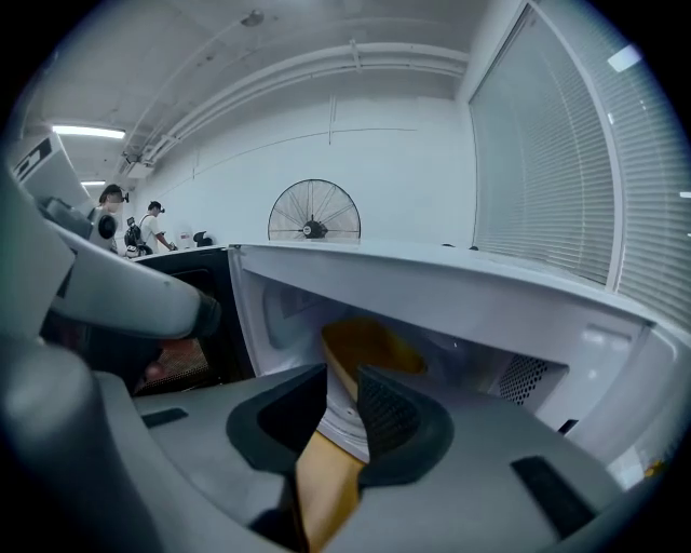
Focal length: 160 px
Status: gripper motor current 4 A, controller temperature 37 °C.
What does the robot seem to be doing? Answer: Handling a yellow dish in a microwave
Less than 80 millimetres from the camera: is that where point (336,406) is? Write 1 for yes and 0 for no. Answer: 0
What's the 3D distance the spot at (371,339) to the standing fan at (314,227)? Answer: It comes to 1140 millimetres.
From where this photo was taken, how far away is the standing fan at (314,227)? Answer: I'd say 1243 millimetres.
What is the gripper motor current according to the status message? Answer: 4 A
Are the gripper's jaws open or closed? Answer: Partly open
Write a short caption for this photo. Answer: Gripper reaching into an open microwave
